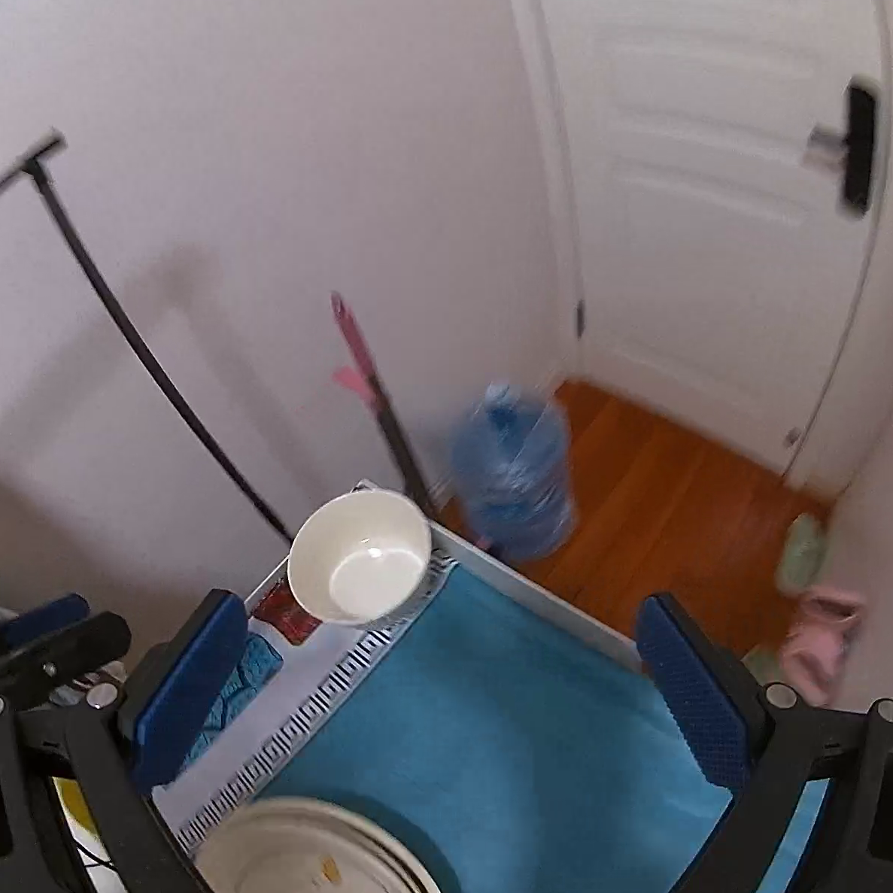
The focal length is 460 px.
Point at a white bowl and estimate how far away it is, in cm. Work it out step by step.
Location: (362, 565)
Endpoints: (318, 509), (401, 605)
Apparent size = sqrt((401 - 318)^2 + (605 - 509)^2) = 127 px
Physical size: about 10.0 cm
Depth = focal length * physical size / apparent size = 460 * 10.0 / 127 = 36.2 cm
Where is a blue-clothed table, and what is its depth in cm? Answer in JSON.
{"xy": [498, 719], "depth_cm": 27.9}
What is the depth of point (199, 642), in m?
0.080
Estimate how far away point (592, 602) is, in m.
1.042
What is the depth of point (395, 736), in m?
0.290
